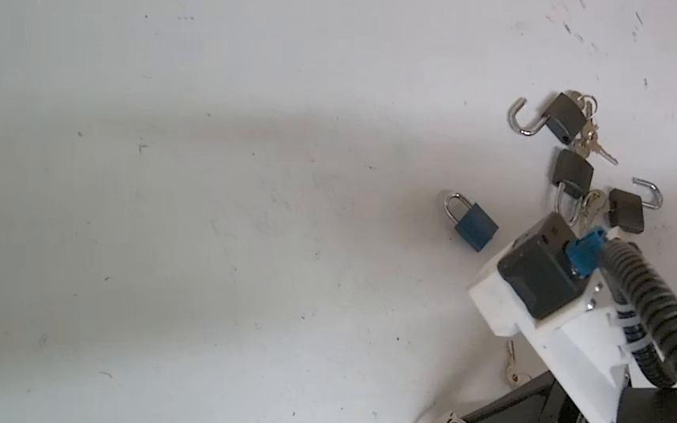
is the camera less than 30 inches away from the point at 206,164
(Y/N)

Y

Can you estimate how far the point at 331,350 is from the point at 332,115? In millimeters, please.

148 millimeters

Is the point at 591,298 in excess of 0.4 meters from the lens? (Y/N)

N

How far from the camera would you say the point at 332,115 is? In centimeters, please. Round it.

38 centimeters

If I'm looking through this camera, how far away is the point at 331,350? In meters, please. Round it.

0.32 meters

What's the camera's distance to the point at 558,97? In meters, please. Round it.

0.42 meters

